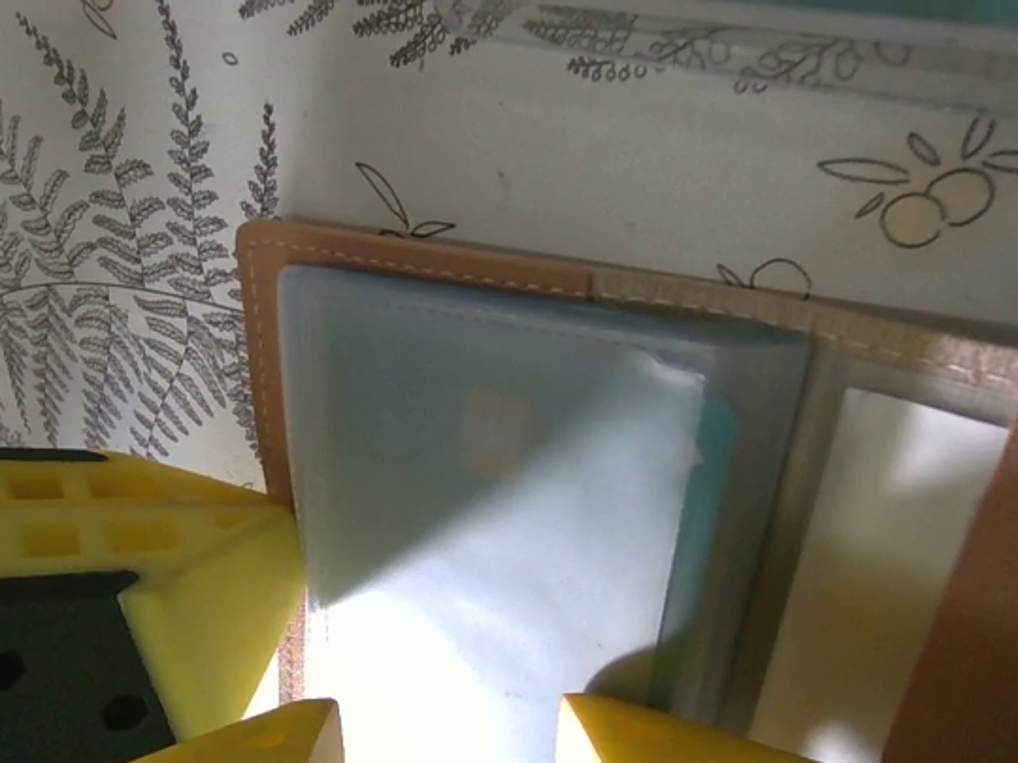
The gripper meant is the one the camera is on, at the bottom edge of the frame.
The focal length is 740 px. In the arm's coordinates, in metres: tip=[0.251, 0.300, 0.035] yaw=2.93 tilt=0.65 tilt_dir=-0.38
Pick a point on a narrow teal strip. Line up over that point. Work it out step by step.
Narrow teal strip: at (696, 547)
Where the gripper would land: (494, 692)
Error right in the image ≈ 0.025 m
Error up in the image ≈ 0.030 m
Image right, in the arm's axes = (cos(yaw), sin(yaw)) = (cos(2.93), sin(2.93)) = (-0.978, 0.210)
Image up, in the arm's axes = (-sin(yaw), cos(yaw)) = (-0.210, -0.978)
Move = error right * image right + error up * image up = 0.025 * (-0.978, 0.210) + 0.030 * (-0.210, -0.978) = (-0.031, -0.024) m
Goal = tip + move = (0.251, 0.300) + (-0.031, -0.024) = (0.220, 0.276) m
Distance to move = sqrt((-0.031)^2 + (-0.024)^2) = 0.039 m
Already lined up (within 0.02 m)? 0.039 >= 0.02, so no
